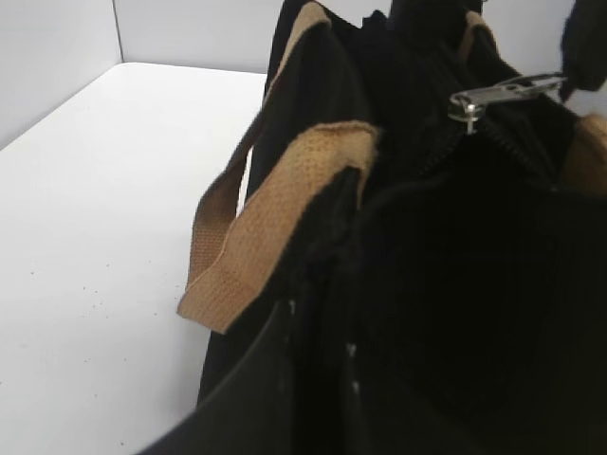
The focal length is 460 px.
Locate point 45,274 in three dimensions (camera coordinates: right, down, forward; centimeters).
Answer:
(-14.6, 3.4, 26.4)

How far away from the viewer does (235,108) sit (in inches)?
18.92

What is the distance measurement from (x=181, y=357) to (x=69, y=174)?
0.634 ft

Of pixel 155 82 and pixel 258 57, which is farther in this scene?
pixel 258 57

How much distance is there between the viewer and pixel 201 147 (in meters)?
0.41

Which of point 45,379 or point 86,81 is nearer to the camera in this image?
point 45,379

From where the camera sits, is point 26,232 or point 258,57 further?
point 258,57

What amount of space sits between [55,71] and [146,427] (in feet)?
1.33

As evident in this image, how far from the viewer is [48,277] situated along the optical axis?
10.35 inches

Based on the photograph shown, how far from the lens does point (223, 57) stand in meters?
0.61

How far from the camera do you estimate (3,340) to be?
0.23 metres

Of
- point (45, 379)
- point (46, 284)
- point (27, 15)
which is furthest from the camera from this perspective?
point (27, 15)

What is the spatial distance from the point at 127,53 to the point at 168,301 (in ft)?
1.51

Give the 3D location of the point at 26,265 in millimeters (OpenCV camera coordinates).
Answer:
(-160, 29, 268)

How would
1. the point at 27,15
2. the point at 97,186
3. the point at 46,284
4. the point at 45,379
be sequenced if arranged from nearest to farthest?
the point at 45,379, the point at 46,284, the point at 97,186, the point at 27,15

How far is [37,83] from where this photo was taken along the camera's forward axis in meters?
0.45

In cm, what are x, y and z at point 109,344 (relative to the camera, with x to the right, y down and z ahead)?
(-9.7, 6.4, 23.2)

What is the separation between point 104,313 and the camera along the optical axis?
247 mm

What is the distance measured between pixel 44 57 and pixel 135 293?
0.32m

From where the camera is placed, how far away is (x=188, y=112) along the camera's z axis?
0.46 metres

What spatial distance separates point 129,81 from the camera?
507mm

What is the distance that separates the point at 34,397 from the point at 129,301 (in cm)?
6.4

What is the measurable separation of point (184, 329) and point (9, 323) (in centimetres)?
8.5
